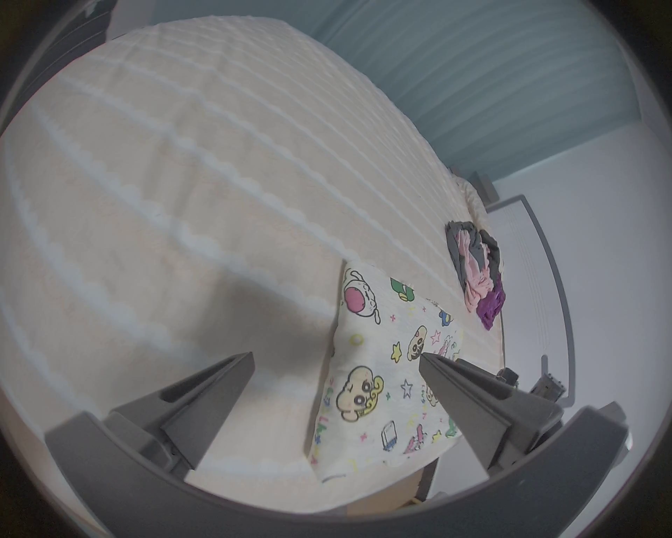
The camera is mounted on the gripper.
Tell me the distance from the viewpoint to point x=258, y=128.
(A) 107 mm
(B) 186 mm
=> B
Tell which is farther away: point x=264, y=373 or point x=405, y=376.
(A) point x=264, y=373
(B) point x=405, y=376
=> B
I need to know which is nearer the camera, point x=355, y=120 or point x=449, y=353.
(A) point x=355, y=120
(B) point x=449, y=353
=> B
What depth would a depth sensor at the camera report for point x=171, y=241?
(A) 110 mm
(B) 55 mm
(C) 78 mm
=> A
Report the depth value at point x=362, y=183.
(A) 287 mm
(B) 28 mm
(C) 61 mm
(D) 132 mm
=> A
How far are point x=405, y=376 and point x=449, y=353 from each other?
(A) 152 mm
(B) 100 mm
=> A
Between point x=171, y=241 and point x=355, y=120, what's the distance?
(A) 857 mm
(B) 458 mm
=> B
